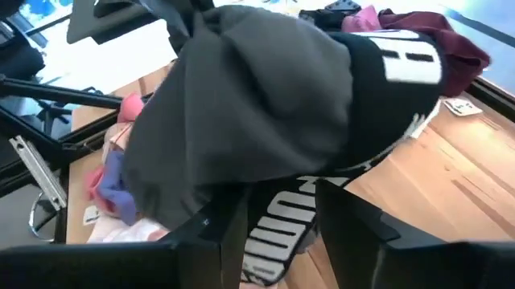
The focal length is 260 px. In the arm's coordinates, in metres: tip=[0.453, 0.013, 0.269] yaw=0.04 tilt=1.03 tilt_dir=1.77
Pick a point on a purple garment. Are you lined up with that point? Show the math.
Purple garment: at (113, 193)
Spot straight below the gripper: (287, 188)
Error right in the picture ≈ -0.306 m
Error up in the picture ≈ 0.133 m
Picture right, in the arm's axes = (cos(yaw), sin(yaw)) = (cos(0.04), sin(0.04)) = (0.999, 0.040)
Picture up, in the arm's axes = (-sin(yaw), cos(yaw)) = (-0.040, 0.999)
Move = error right × picture right + error up × picture up = -0.306 × (0.999, 0.040) + 0.133 × (-0.040, 0.999) = (-0.311, 0.121) m
Goal = tip + move = (0.453, 0.013) + (-0.311, 0.121) = (0.142, 0.134) m
Distance to move = √((-0.311)² + 0.121²) = 0.334 m
Lined up (within 0.02 m)? 0.334 ≥ 0.02, so no
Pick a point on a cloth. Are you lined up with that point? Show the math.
Cloth: at (467, 59)
Spot straight below the gripper: (287, 188)
Error right in the picture ≈ 0.248 m
Error up in the picture ≈ 0.276 m
Picture right, in the arm's axes = (cos(yaw), sin(yaw)) = (cos(0.04), sin(0.04)) = (0.999, 0.040)
Picture up, in the arm's axes = (-sin(yaw), cos(yaw)) = (-0.040, 0.999)
Move = error right × picture right + error up × picture up = 0.248 × (0.999, 0.040) + 0.276 × (-0.040, 0.999) = (0.237, 0.286) m
Goal = tip + move = (0.453, 0.013) + (0.237, 0.286) = (0.690, 0.299) m
Distance to move = √(0.237² + 0.286²) = 0.371 m
Lined up (within 0.02 m)? 0.371 ≥ 0.02, so no
